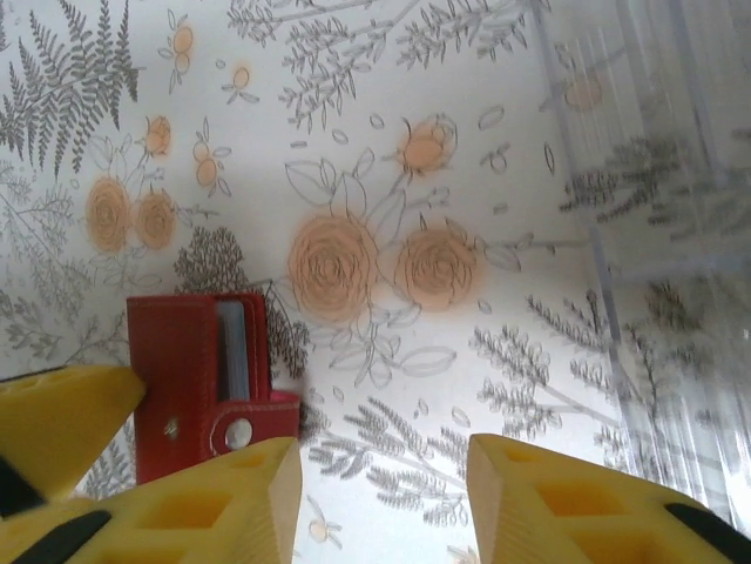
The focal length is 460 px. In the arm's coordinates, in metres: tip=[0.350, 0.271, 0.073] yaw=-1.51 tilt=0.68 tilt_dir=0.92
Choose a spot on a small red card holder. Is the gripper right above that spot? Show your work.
Small red card holder: at (181, 420)
Where the gripper would land: (480, 391)
Error right in the image: about -0.113 m
Error up in the image: about -0.019 m
Image right, in the arm's axes = (cos(yaw), sin(yaw)) = (cos(-1.51), sin(-1.51)) = (0.061, -0.998)
Image up, in the arm's axes = (-sin(yaw), cos(yaw)) = (0.998, 0.061)
Move = error right * image right + error up * image up = -0.113 * (0.061, -0.998) + (-0.019) * (0.998, 0.061) = (-0.026, 0.112) m
Target = tip + move = (0.350, 0.271) + (-0.026, 0.112) = (0.324, 0.383) m
Distance to move = sqrt((-0.026)^2 + 0.112^2) = 0.115 m
Lined up (within 0.02 m)? 0.115 >= 0.02, so no
